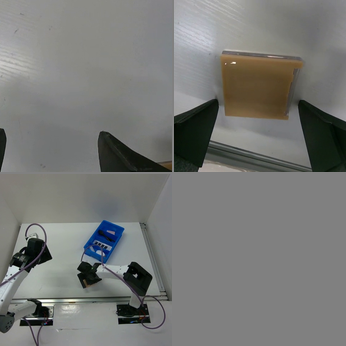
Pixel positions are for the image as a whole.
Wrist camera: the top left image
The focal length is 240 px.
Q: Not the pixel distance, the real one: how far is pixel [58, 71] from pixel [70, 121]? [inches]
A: Close to 3.2 inches.
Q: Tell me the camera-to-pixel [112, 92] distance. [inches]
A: 15.6 inches, roughly.
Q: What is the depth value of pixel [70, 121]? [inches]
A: Close to 14.9 inches.
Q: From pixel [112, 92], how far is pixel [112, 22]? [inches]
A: 4.3 inches or so.
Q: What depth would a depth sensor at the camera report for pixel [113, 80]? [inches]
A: Around 15.6 inches.
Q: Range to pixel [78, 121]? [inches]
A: Its depth is about 15.0 inches.
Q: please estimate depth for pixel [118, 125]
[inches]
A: Roughly 15.8 inches.
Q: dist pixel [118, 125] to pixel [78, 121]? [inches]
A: I get 2.7 inches.
